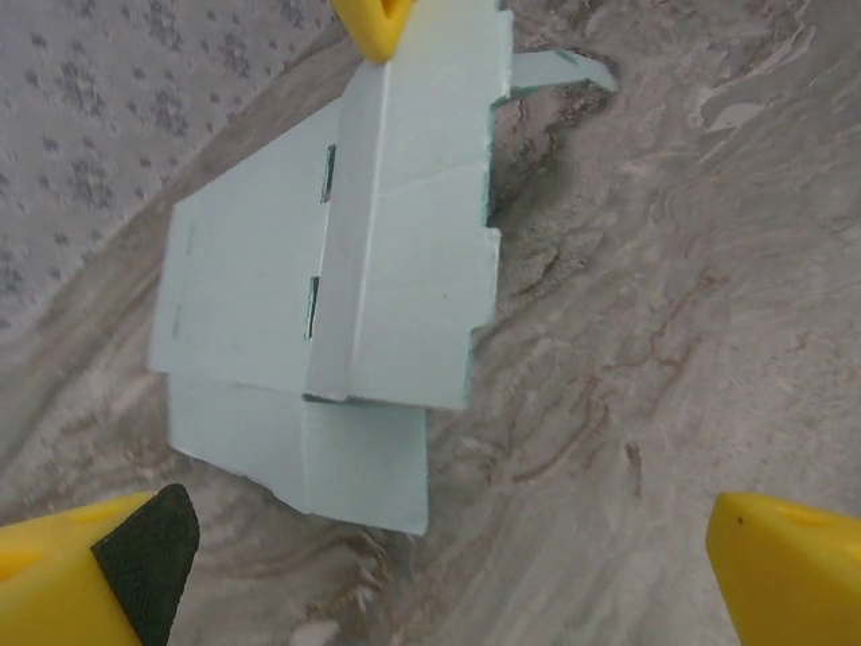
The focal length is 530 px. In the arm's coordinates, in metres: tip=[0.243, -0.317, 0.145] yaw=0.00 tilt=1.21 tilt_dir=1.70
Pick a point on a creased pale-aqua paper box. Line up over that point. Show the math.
Creased pale-aqua paper box: pixel (392, 242)
Spot straight below the gripper: below the picture
Gap right in the picture ~ -0.006 m
Gap up in the picture ~ 0.059 m
Picture right, in the arm's axes = (cos(yaw), sin(yaw)) = (cos(0.00), sin(0.00)) = (1.000, 0.000)
Picture up, in the arm's axes = (-sin(yaw), cos(yaw)) = (0.000, 1.000)
Move = gap right * picture right + gap up * picture up = -0.006 * (1.000, 0.000) + 0.059 * (0.000, 1.000) = (-0.006, 0.059) m
Target = tip + move = (0.243, -0.317) + (-0.006, 0.059) = (0.237, -0.258) m
Length of the move = sqrt((-0.006)**2 + 0.059**2) = 0.059 m
Lined up already (within 0.02 m)? 0.059 >= 0.02, so no
